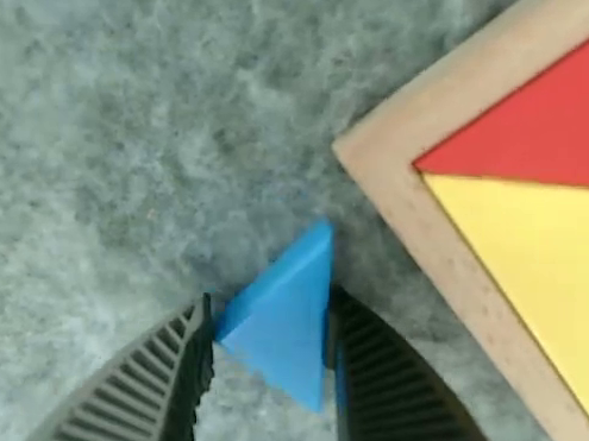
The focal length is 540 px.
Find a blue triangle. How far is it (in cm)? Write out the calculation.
Position in the image: (290, 283)
Edges: (226, 308), (325, 315)
Span in the image = √((325 - 226)² + (315 - 308)²) = 99 px
Real span ≈ 2.1 cm
Depth = focal length × real span / span in the image = 540 × 2.1 / 99 = 11.5 cm
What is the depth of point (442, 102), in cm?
9.0
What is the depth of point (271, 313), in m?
0.11
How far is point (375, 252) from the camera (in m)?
0.11
